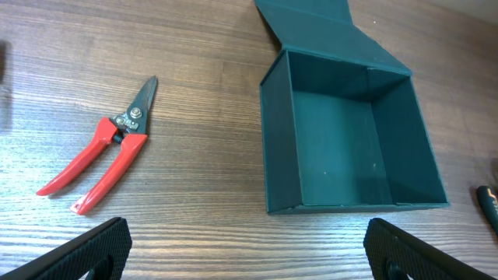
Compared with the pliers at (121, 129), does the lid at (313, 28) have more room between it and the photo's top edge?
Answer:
No
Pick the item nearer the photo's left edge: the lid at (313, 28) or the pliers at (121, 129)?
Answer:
The pliers
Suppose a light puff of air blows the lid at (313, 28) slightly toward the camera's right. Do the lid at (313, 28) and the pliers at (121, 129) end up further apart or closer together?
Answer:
Further apart
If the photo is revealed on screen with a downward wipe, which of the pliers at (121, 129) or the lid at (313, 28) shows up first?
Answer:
The lid
